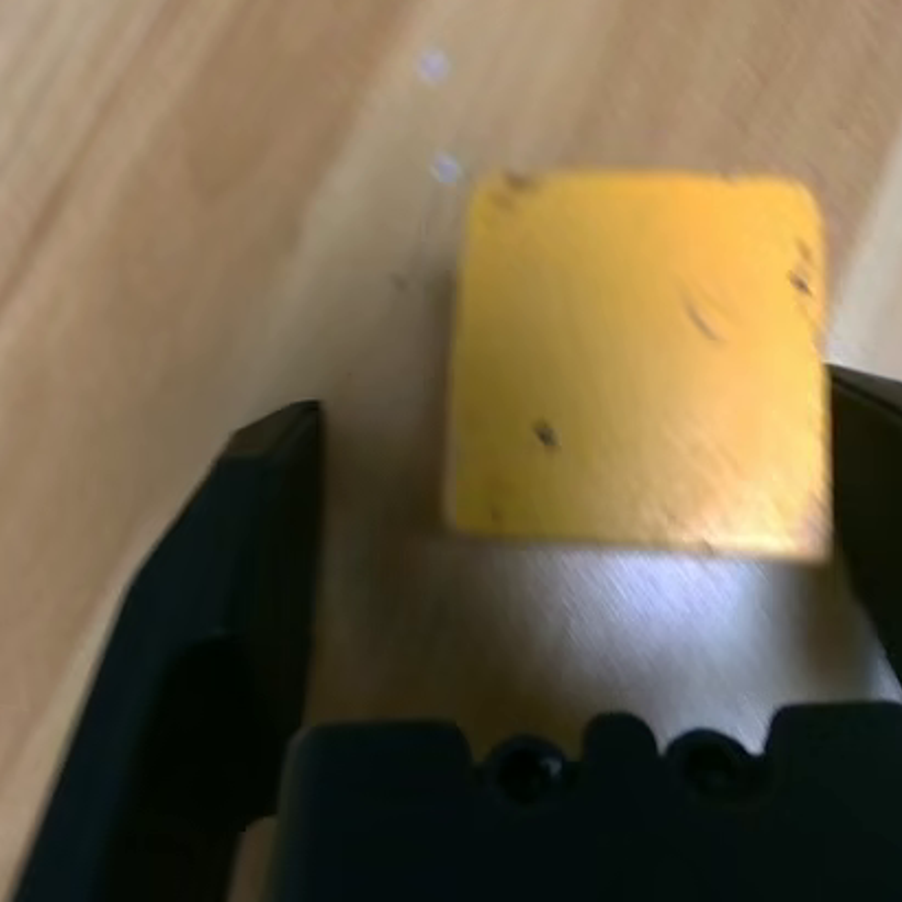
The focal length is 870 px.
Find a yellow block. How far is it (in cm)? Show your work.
Position in the image: (639, 402)
Edges: (452, 350), (822, 370)
Size in the image = sqrt((822 - 452)**2 + (370 - 350)**2) = 371 px
True size ~ 4.3 cm
Depth = focal length * true size / size in the image = 870 * 4.3 / 371 = 10.1 cm
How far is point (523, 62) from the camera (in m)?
0.16
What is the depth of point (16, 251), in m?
0.16
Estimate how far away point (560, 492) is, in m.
0.10
